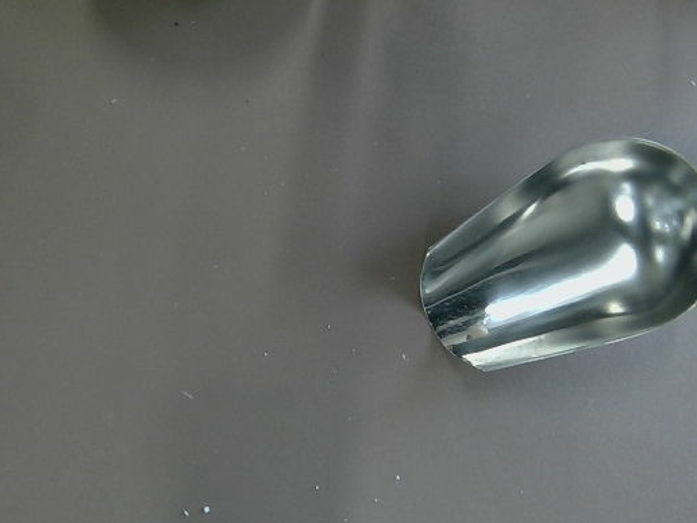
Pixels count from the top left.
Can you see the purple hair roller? No
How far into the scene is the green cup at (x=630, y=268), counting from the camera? No green cup in view
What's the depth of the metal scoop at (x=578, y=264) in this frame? Approx. 31.6 centimeters
